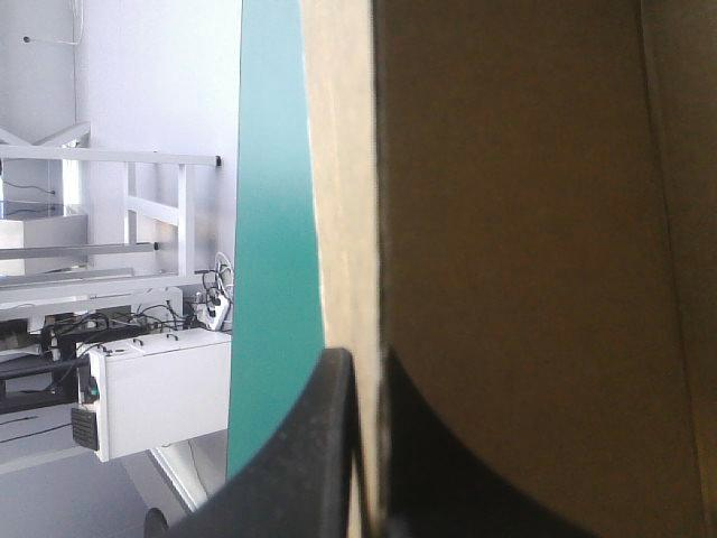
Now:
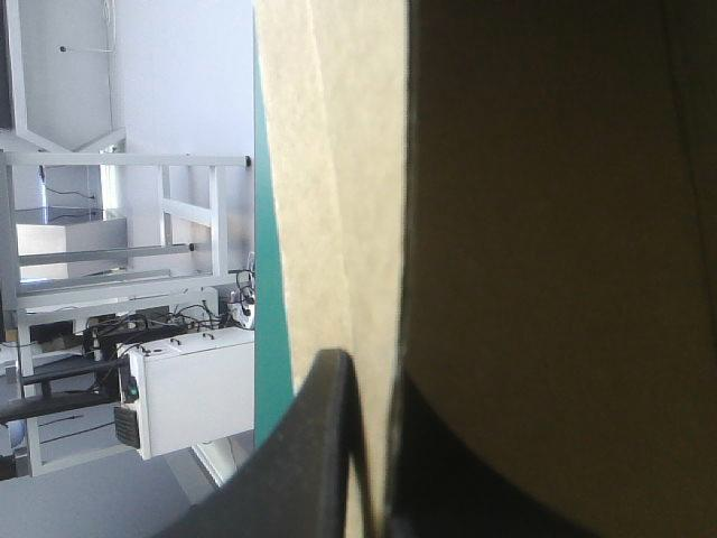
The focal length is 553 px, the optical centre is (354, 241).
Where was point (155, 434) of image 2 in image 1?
[114, 436]
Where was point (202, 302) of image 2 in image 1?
[166, 302]
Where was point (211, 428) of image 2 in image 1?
[173, 430]
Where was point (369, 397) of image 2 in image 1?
moved
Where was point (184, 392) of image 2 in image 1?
[145, 393]
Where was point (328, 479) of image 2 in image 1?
on the gripper
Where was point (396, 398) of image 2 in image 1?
on the gripper
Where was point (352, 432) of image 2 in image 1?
on the gripper
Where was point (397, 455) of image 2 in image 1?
on the gripper
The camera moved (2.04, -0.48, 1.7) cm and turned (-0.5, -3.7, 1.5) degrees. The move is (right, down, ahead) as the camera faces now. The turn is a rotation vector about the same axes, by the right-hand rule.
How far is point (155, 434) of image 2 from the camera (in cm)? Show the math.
In image 1: (114, 436)
Lens distortion: small
Corrected for the turn = (114, 436) rotated by (0.5, 3.7, -1.5) degrees = (161, 431)
Parallax in x = 161 - 155 = 6 px, too small to triangulate
Estimated depth: about 216.0 cm
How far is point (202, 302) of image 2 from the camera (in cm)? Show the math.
In image 1: (166, 302)
Lens distortion: small
Corrected for the turn = (166, 302) rotated by (0.5, 3.7, -1.5) degrees = (207, 300)
Parallax in x = 207 - 202 = 5 px, too small to triangulate
Estimated depth: about 261.0 cm
